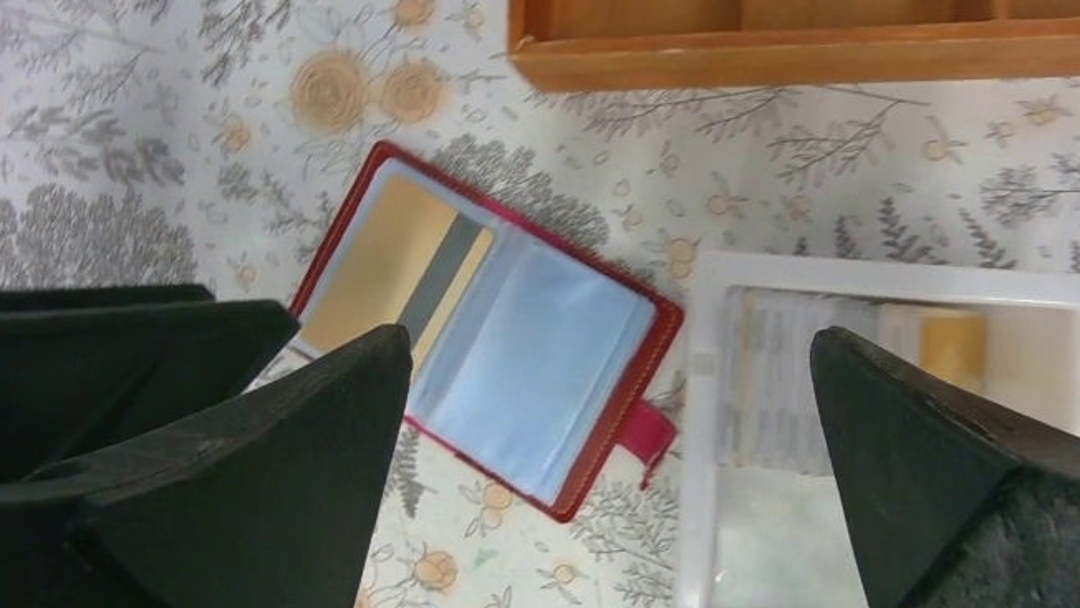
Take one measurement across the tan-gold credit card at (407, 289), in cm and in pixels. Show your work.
True span ≈ 5.6 cm
Endpoints: (340, 250), (449, 314)
Span in pixels = √((449 - 340)² + (314 - 250)²) = 126 px
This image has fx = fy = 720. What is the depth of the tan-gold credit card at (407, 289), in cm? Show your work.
Distance = focal length · true span / span in pixels = 720 · 5.6 / 126 = 32.0 cm
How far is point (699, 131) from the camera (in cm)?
30.1
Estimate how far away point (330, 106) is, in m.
0.33
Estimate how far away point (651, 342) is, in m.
0.29
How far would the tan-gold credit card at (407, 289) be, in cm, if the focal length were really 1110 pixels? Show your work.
Distance = focal length · true span / span in pixels = 1110 · 5.6 / 126 = 49.3 cm
